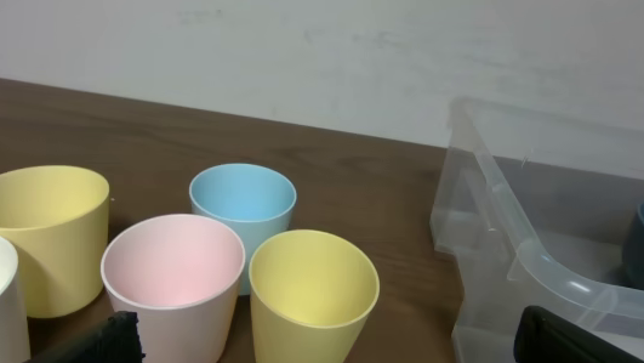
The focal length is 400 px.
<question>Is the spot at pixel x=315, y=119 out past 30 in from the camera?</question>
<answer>No.</answer>
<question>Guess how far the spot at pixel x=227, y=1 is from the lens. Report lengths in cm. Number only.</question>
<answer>52.3</answer>
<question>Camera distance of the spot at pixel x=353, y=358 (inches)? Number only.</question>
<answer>11.0</answer>
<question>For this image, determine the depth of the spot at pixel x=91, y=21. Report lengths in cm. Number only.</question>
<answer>54.3</answer>
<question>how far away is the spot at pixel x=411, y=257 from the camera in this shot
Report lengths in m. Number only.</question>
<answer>0.386</answer>
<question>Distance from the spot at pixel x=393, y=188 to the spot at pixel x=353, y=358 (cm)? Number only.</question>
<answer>25.1</answer>
